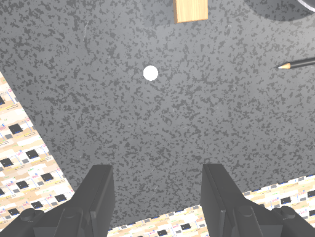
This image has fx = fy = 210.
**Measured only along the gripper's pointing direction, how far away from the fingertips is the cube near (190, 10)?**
approx. 17.9 centimeters

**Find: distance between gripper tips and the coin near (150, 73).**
approx. 21.9 centimeters

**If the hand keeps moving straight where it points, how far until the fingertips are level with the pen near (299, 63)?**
approx. 21.1 centimeters

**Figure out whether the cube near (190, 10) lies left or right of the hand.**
right

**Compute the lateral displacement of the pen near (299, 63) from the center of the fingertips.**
right 20.0 centimeters

